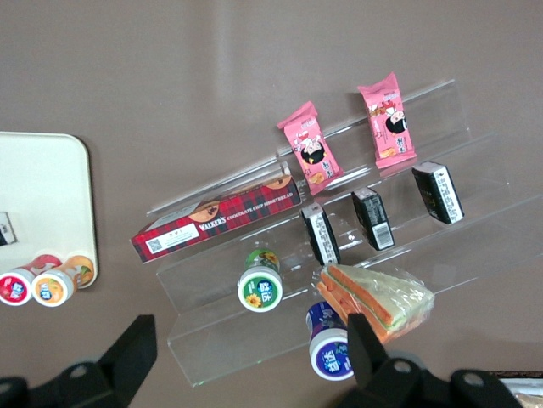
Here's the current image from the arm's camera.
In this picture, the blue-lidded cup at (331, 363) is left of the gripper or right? right
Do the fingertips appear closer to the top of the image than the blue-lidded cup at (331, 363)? yes
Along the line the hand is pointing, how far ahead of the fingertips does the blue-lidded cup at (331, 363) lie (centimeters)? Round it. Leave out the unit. 18
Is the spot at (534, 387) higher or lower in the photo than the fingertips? lower
